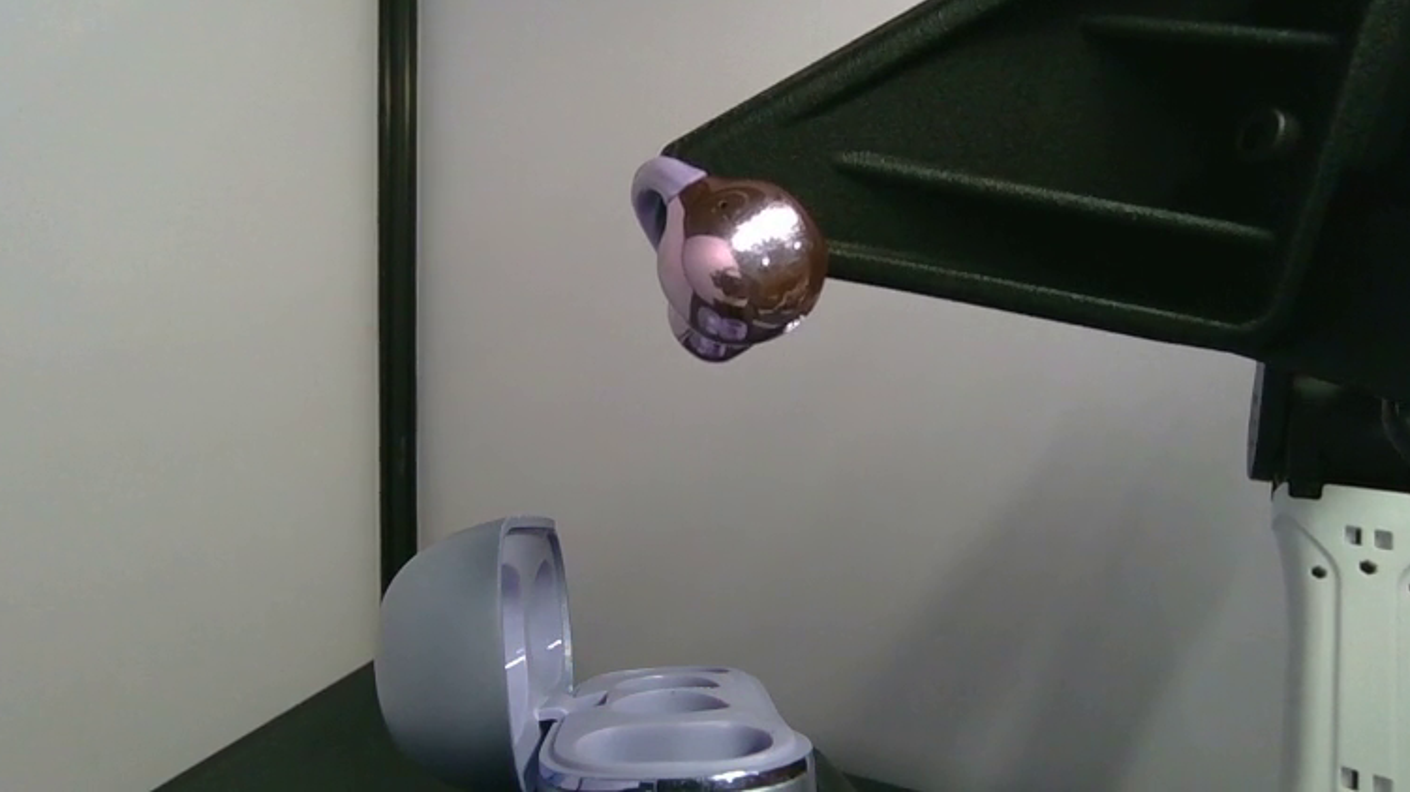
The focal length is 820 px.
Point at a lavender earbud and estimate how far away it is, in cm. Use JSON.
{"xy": [729, 265], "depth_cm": 8.8}
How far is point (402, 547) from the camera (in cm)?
91.7
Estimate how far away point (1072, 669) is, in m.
0.676
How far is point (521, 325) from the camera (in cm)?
85.8
